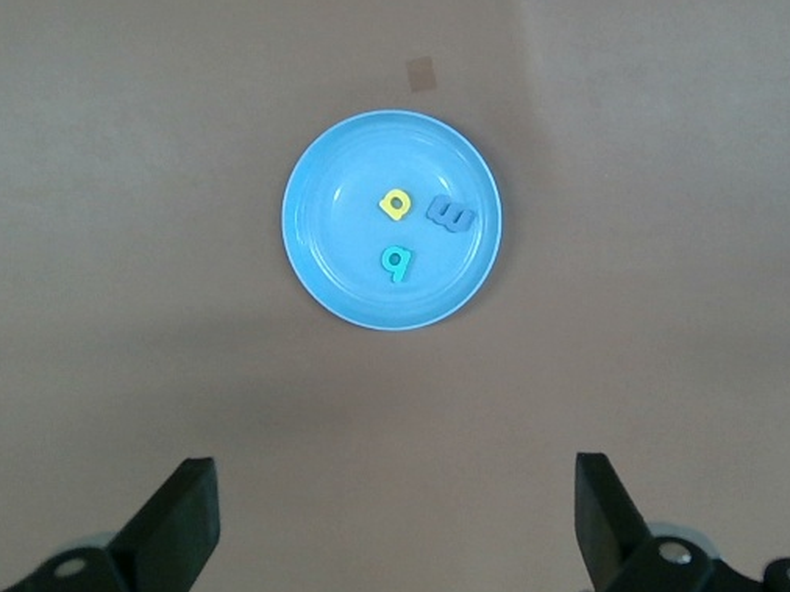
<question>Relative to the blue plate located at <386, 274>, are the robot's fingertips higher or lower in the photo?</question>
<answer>The robot's fingertips are lower in the photo.</answer>
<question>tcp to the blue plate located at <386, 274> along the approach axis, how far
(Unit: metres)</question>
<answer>Approx. 0.402 m.</answer>
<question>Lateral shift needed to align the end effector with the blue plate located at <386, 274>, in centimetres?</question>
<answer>Best guess: 3.8 cm left.</answer>
